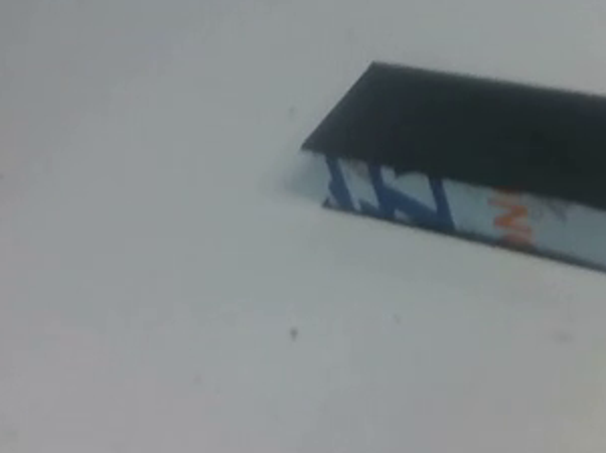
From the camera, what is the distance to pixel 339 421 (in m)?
0.485

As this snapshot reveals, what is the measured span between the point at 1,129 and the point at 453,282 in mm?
327

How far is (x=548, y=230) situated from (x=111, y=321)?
8.18 inches

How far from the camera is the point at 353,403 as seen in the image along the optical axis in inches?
19.26

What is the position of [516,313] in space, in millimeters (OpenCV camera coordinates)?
(88, 36, 496)

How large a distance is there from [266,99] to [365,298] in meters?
0.175

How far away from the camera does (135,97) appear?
0.708 m

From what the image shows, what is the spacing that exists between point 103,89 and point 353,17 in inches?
5.94

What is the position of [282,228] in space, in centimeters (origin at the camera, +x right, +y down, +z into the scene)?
(-1.0, 0.1, 58.4)

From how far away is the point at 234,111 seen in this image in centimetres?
66.8

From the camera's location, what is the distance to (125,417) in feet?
1.729

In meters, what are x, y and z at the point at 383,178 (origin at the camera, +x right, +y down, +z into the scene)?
(0.036, -0.022, 0.550)

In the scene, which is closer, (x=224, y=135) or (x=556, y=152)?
(x=556, y=152)

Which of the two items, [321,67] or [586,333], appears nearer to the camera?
[586,333]

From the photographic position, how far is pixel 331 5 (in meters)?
0.715

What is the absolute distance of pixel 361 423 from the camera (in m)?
0.480

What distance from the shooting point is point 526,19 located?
2.114ft

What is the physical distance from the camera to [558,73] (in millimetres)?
605

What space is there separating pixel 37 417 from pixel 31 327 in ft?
0.199

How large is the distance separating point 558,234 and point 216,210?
0.184 m

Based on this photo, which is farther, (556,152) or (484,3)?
(484,3)
